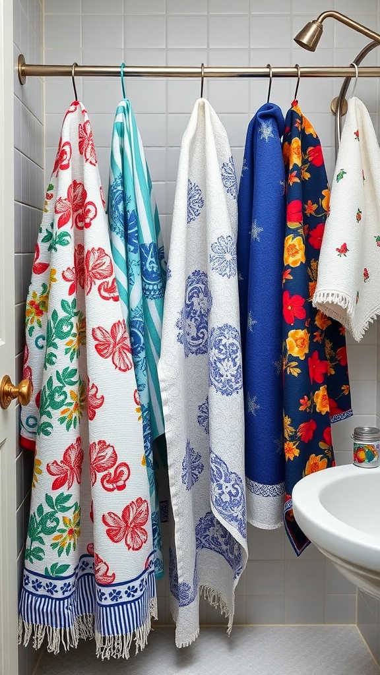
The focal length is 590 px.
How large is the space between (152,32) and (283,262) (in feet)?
2.39

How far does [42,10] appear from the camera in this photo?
151 cm

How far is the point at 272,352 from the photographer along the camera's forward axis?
1.29 metres

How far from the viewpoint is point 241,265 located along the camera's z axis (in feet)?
4.48

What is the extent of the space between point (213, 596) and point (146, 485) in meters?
0.56

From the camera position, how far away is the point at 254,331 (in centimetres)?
129

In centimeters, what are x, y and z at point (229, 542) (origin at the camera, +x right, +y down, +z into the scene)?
(9, 50, 142)

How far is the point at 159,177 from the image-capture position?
155cm

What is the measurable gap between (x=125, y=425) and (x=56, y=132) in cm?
82

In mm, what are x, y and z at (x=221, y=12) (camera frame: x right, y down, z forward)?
(83, -840, 1521)

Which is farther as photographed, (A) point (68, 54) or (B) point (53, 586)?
(A) point (68, 54)

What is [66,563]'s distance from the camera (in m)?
1.18

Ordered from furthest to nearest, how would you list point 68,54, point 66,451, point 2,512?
point 68,54 → point 66,451 → point 2,512

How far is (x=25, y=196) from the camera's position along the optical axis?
133cm

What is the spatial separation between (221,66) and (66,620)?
53.8 inches

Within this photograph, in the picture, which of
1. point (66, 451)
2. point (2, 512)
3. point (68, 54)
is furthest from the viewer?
point (68, 54)

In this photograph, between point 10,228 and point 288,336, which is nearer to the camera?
point 10,228

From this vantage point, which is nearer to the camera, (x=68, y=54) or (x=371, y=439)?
(x=371, y=439)

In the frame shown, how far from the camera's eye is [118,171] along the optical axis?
125cm

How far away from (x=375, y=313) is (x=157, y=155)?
0.70 meters

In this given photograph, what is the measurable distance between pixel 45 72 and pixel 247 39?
1.90 feet

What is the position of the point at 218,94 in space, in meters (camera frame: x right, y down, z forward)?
(0.07, -0.63, 1.53)

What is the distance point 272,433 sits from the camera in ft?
4.27
